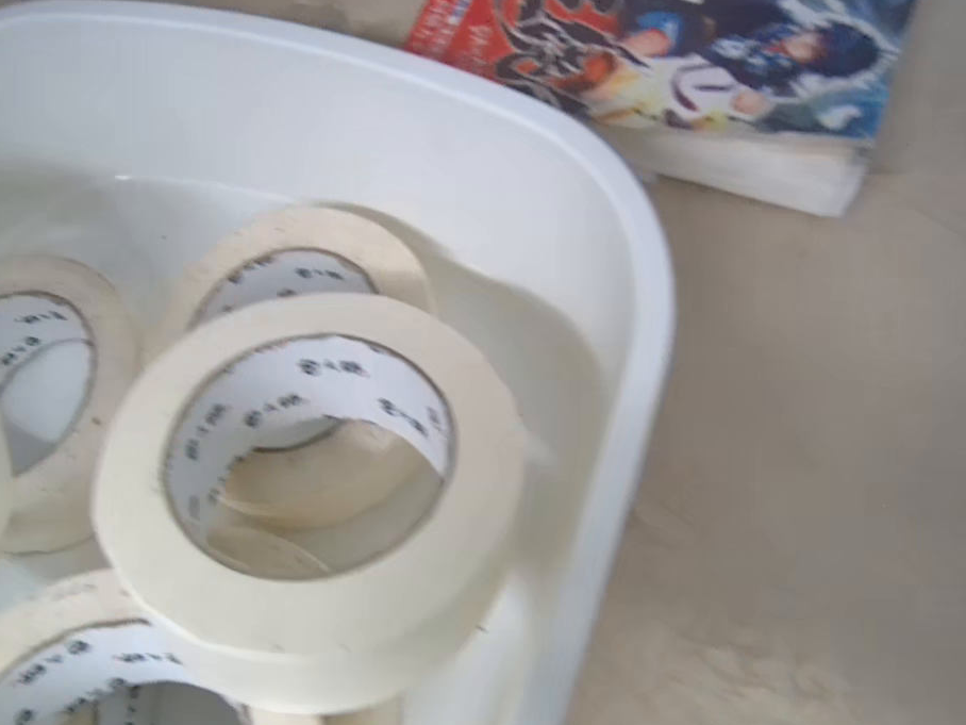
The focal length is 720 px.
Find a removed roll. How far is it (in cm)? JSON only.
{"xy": [326, 644], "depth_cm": 17.3}
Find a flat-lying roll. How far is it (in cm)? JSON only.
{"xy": [34, 302], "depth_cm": 32.4}
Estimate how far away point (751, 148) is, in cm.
27.8
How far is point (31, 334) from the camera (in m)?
0.338
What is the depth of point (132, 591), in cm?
17.9
